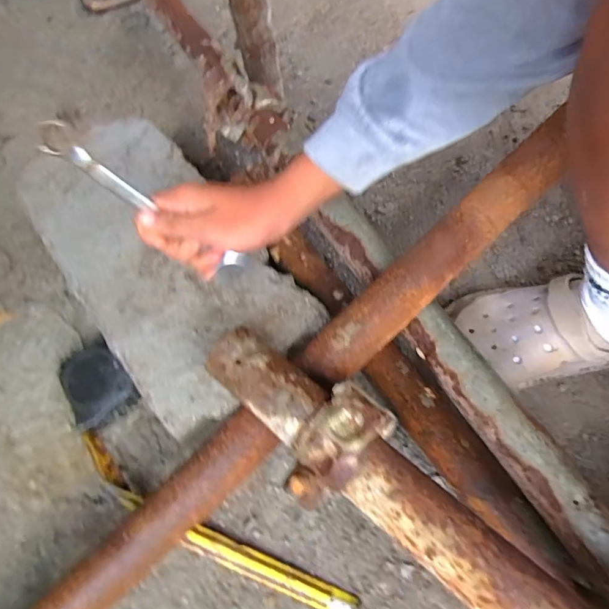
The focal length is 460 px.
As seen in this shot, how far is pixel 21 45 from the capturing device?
84.1cm

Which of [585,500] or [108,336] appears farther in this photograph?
[108,336]

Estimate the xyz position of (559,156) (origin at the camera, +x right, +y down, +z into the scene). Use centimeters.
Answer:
(22.7, -13.1, 40.8)

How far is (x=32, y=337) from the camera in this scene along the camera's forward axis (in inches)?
23.13

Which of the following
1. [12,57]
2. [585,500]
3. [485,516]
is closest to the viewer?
[585,500]

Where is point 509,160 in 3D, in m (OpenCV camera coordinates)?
(0.190, -0.133, 0.425)

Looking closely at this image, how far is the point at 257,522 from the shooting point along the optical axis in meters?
0.485

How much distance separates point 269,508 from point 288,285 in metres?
0.234

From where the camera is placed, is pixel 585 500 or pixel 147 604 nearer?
pixel 585 500

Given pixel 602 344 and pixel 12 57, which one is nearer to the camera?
pixel 602 344

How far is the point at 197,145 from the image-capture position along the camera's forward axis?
2.322 feet

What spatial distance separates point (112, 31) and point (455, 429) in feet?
2.924

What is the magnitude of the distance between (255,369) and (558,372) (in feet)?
1.146

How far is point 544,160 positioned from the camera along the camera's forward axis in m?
0.411

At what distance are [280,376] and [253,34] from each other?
442 mm

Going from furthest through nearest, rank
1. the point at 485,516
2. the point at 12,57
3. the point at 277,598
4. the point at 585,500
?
the point at 12,57 → the point at 277,598 → the point at 485,516 → the point at 585,500

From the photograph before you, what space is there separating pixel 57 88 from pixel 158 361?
0.628 m

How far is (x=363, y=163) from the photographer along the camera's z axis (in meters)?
0.370

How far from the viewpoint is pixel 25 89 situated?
789 mm

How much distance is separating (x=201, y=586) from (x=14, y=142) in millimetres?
700

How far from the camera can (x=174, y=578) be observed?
470mm

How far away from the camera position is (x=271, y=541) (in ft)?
1.566

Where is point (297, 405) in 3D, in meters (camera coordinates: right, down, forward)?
(-0.005, 0.074, 0.341)
